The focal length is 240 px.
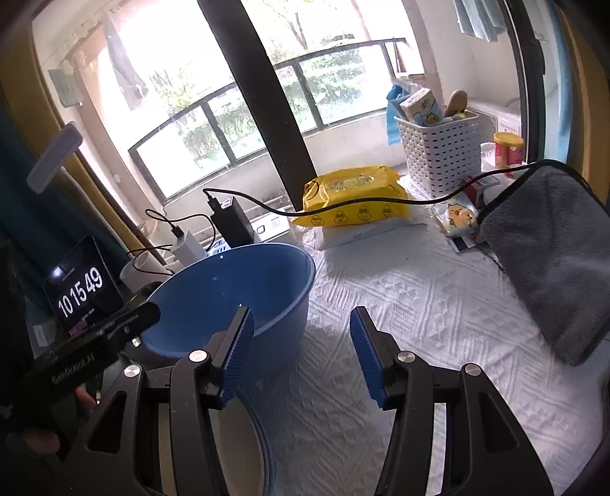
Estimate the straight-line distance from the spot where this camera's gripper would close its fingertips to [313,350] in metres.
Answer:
0.10

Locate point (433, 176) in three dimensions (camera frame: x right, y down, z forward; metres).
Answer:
(0.167, -0.094, 0.251)

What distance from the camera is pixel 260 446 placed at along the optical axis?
12.4 centimetres

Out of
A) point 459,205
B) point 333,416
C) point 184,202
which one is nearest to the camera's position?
point 333,416

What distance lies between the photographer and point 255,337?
0.12m

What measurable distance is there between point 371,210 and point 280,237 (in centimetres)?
12.9

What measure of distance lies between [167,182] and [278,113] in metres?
1.78

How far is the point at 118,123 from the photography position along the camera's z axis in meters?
1.19

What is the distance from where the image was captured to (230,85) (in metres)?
1.35

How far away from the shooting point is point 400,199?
0.810 ft

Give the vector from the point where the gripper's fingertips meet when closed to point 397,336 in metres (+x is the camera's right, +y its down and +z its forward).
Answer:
(0.084, 0.038, 0.055)

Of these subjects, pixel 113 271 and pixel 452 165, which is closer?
pixel 452 165

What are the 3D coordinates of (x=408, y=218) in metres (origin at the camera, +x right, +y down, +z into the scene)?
(0.130, -0.040, 0.264)

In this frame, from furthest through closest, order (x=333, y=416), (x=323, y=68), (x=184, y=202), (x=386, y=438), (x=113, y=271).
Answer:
(x=184, y=202)
(x=323, y=68)
(x=113, y=271)
(x=333, y=416)
(x=386, y=438)

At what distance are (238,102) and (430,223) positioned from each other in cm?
171.9

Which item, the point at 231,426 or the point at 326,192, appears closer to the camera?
the point at 231,426

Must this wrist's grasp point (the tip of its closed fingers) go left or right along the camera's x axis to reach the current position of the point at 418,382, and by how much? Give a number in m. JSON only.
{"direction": "right", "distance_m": 0.037}

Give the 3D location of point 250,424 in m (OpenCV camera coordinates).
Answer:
(-0.040, 0.134, 0.143)

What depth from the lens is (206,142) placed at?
1588 mm

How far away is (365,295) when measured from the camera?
0.23 metres

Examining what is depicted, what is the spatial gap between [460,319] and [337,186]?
0.665ft

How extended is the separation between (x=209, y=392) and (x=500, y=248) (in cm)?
25.4

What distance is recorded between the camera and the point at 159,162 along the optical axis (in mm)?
1580

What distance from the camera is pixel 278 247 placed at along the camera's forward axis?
232 mm

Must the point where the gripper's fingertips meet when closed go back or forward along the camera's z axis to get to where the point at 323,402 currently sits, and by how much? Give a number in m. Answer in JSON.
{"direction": "forward", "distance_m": 0.038}

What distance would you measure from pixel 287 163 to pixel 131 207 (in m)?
1.84
